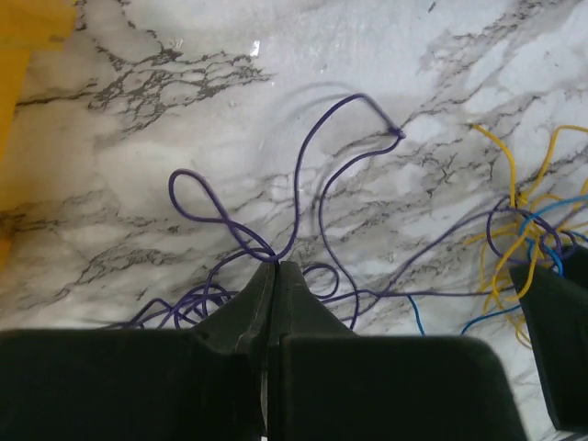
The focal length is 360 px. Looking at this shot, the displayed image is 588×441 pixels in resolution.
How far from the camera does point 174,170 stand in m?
0.151

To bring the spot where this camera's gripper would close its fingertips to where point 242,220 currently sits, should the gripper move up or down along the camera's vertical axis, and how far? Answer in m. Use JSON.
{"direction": "up", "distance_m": 0.021}

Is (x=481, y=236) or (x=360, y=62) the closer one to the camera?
(x=360, y=62)

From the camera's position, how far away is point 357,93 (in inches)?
6.38

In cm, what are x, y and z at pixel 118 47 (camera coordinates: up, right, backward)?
(6.4, -6.4, -12.8)

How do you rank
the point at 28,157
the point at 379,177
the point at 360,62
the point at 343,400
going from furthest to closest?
the point at 379,177
the point at 360,62
the point at 28,157
the point at 343,400

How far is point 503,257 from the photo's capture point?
235mm

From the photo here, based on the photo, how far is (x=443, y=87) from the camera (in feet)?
0.571

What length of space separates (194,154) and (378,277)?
0.400ft

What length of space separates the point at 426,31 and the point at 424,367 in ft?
0.556

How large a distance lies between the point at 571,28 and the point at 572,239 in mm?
136

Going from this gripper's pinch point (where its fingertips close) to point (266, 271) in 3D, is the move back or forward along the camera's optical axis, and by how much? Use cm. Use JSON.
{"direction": "back", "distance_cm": 2.3}

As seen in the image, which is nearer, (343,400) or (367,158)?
(343,400)

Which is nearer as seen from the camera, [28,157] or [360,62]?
[28,157]

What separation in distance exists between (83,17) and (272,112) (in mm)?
74

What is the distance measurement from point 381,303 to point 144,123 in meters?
0.161

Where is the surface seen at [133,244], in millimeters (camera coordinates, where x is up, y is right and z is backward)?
(-9, -71, -157)

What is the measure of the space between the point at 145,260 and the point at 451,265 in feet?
0.577

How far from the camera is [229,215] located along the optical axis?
0.166m

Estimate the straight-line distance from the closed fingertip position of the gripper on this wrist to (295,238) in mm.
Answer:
34

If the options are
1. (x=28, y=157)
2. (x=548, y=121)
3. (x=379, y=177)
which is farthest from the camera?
(x=548, y=121)

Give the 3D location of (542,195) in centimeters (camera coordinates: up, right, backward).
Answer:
(1.9, 15.5, -22.4)

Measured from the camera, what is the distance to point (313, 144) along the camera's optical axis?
0.542 ft

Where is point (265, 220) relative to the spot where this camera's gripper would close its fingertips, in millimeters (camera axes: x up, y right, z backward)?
(21, -8, -23)

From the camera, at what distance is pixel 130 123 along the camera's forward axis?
139 mm

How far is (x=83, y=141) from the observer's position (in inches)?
5.35

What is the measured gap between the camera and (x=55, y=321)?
0.159 m
